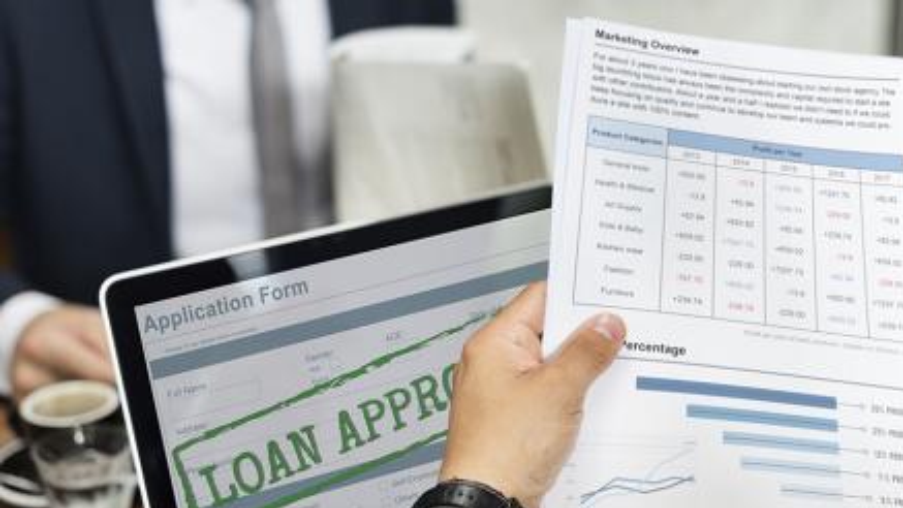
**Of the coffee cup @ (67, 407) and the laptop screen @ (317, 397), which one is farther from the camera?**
the coffee cup

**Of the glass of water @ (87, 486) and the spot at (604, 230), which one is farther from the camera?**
the glass of water @ (87, 486)

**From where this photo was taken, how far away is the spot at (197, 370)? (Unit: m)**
1.113 meters

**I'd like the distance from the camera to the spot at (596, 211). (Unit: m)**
1.040 meters

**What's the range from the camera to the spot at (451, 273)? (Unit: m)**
1.169 meters

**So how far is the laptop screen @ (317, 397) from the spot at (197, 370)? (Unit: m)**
0.077 meters

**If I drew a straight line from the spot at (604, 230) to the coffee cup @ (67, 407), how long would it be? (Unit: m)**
0.480 meters

